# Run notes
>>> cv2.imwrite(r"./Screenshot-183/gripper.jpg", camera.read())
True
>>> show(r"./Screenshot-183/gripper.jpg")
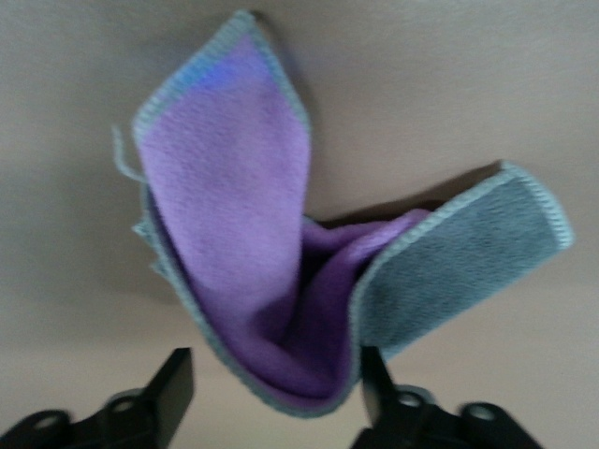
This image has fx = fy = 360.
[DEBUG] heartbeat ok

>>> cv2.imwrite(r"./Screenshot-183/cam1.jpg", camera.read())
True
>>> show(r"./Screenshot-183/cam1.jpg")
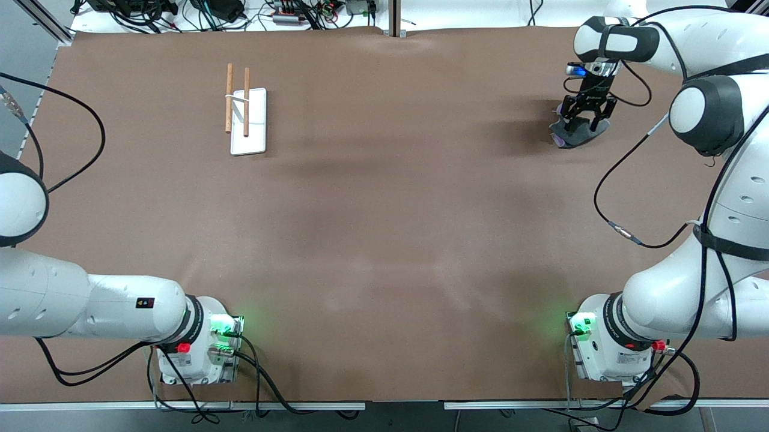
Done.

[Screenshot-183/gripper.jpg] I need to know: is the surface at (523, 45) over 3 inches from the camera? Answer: Yes
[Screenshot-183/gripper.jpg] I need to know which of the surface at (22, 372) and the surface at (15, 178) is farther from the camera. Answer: The surface at (22, 372)
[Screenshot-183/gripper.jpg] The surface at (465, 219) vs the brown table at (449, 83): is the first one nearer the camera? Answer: No
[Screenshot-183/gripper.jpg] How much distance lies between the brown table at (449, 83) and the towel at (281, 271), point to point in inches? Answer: 3.6 inches
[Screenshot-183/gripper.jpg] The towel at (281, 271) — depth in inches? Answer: 5.6 inches
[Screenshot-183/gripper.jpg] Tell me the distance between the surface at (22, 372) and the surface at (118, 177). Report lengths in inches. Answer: 7.1 inches
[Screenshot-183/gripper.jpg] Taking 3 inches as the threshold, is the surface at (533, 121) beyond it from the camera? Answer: Yes
